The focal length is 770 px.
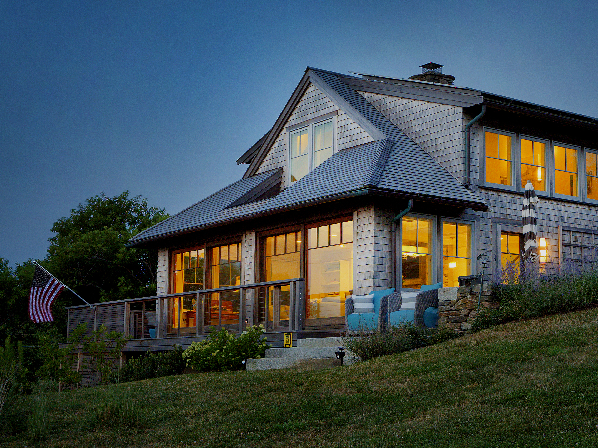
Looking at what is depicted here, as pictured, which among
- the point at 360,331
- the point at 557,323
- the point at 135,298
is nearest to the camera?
the point at 557,323

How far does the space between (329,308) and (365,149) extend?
13.8 feet

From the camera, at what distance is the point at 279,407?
31.5 ft

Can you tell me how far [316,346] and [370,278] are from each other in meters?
2.13

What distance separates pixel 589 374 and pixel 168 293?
1688 cm

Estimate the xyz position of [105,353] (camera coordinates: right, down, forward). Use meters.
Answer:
(-4.76, 3.23, 19.65)

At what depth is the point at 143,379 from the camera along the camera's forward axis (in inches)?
640

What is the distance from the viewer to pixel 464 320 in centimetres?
1381

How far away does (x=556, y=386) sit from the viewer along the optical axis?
8452 millimetres

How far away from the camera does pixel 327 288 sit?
18.5 meters

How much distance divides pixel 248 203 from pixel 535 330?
34.1ft

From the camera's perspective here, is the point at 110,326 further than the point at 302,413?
Yes

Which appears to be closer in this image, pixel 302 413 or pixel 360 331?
pixel 302 413

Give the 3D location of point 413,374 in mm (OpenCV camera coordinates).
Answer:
(1579, 2077, 10495)

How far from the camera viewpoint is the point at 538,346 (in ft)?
35.2

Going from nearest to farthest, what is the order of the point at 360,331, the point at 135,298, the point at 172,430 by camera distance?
1. the point at 172,430
2. the point at 360,331
3. the point at 135,298

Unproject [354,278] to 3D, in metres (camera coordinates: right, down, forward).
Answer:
(1.26, 1.23, 17.31)

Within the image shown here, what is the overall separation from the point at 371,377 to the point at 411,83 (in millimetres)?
11308

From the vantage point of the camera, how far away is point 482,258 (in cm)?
1800

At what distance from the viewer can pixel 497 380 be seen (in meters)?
9.32

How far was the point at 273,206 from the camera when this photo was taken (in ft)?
60.8

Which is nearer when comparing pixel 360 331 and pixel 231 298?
pixel 360 331

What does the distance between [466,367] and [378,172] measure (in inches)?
289
